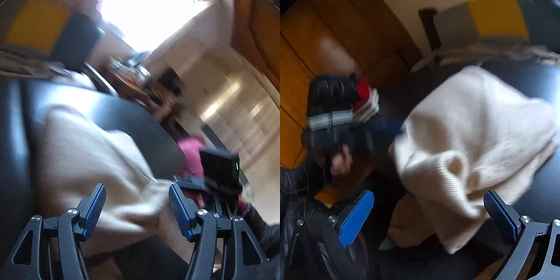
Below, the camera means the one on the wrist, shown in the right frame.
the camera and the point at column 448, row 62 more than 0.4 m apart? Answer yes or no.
Yes.
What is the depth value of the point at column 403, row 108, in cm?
~50.8 cm.
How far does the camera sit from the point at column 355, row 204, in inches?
~3.1 in.
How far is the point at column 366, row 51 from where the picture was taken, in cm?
~97.9 cm.
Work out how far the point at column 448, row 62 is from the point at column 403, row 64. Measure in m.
~0.618 m.
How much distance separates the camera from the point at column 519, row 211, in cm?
~13.0 cm.
